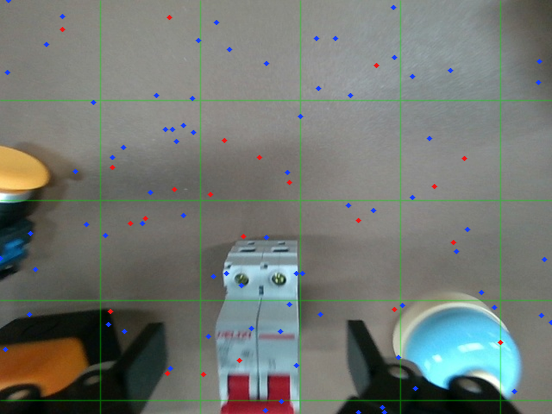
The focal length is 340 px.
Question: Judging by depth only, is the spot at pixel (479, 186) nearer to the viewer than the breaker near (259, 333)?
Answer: No

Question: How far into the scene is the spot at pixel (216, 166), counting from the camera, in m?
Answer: 0.190m

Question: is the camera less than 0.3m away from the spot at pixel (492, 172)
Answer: Yes

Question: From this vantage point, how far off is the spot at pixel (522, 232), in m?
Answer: 0.190m

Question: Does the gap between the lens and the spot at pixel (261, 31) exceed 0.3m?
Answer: No

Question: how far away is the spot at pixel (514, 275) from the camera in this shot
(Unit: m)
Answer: 0.196m

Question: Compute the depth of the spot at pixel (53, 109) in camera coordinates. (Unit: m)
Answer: 0.187m

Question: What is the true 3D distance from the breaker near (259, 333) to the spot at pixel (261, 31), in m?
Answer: 0.147m

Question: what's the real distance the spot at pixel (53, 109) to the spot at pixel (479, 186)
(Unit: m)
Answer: 0.244m

